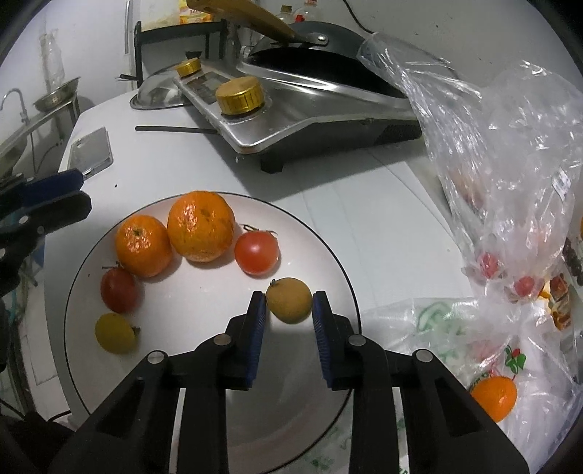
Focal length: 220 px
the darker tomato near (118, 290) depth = 4 in.
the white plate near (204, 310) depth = 5 in.
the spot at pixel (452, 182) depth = 8 in.
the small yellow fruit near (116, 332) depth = 4 in.
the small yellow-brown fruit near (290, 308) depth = 4 in.
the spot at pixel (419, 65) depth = 9 in.
